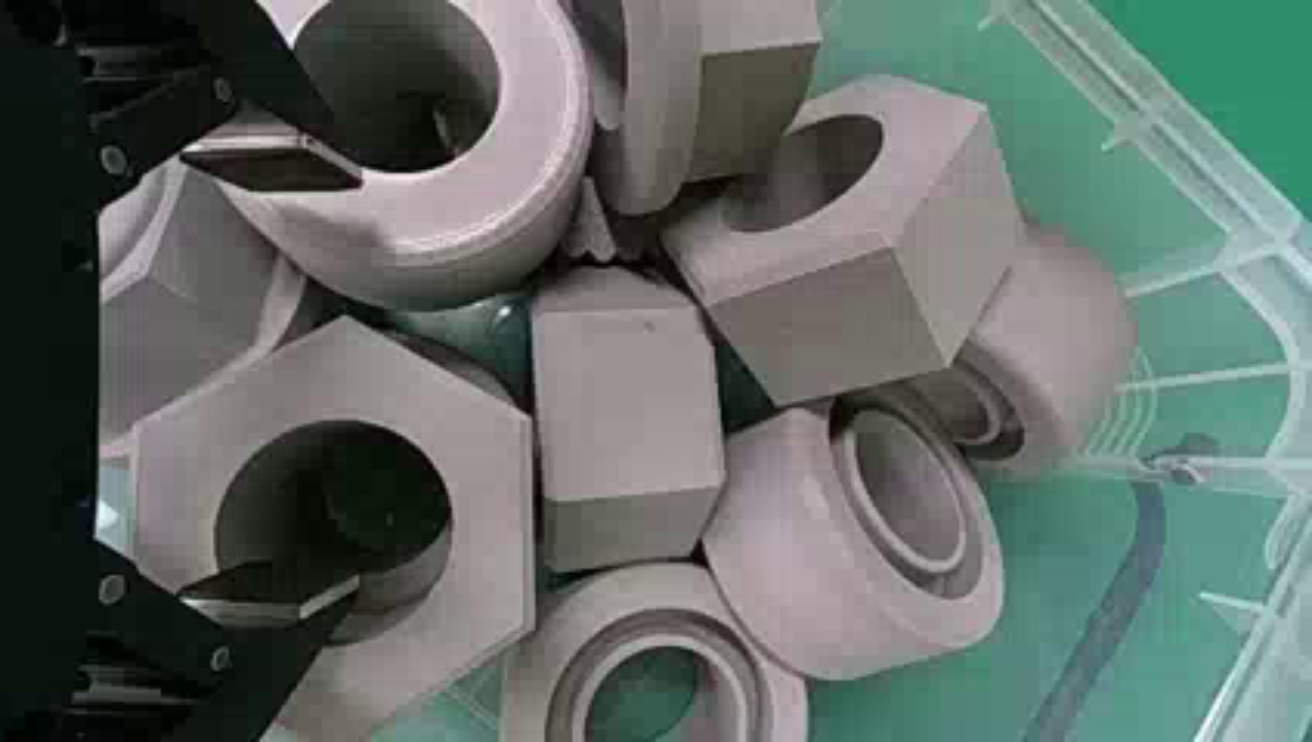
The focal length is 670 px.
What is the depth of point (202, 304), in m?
0.178
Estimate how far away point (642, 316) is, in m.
0.187
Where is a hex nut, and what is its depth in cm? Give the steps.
Pixel: (846, 255)
Opposite edges: (734, 343), (995, 144)
Span in the image = √((995 - 734)² + (343 - 144)²) = 328 px
Actual span ≈ 8.3 cm
Distance = focal length × actual span / span in the image = 670 × 8.3 / 328 = 17.0 cm
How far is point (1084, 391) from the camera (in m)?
0.200
